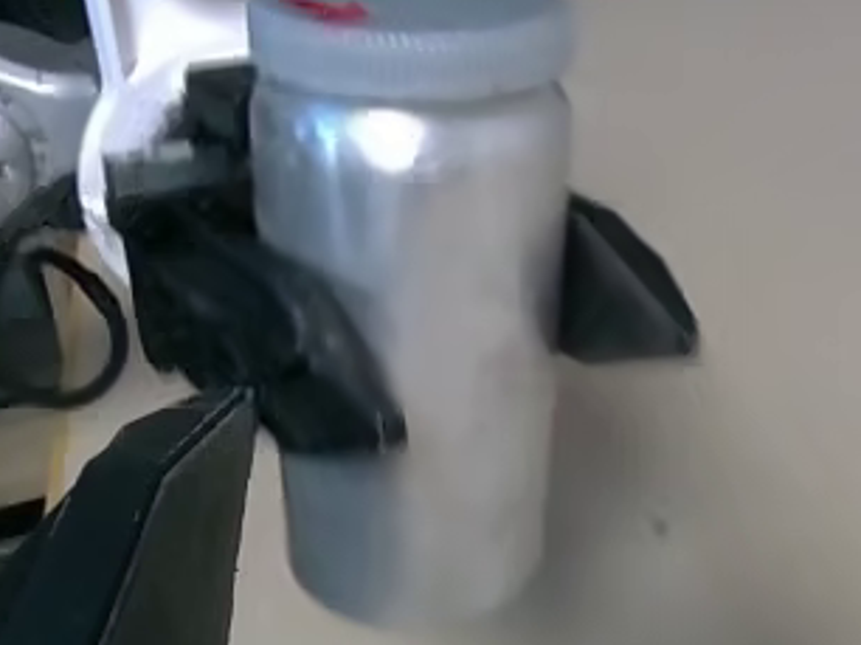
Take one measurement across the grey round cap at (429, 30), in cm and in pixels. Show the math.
Real size: about 5.1 cm
Edge pixels: (251, 30), (572, 30)
Apparent size = 572 - 251 = 321 px
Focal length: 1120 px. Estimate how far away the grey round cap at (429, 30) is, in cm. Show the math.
Distance from the camera = focal length * real size / apparent size = 1120 * 5.1 / 321 = 17.8 cm
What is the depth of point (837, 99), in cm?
54.3
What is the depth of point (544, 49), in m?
0.177
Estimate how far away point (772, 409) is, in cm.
37.5
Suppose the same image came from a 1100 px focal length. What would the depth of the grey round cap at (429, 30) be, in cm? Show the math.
Distance from the camera = focal length * real size / apparent size = 1100 * 5.1 / 321 = 17.5 cm
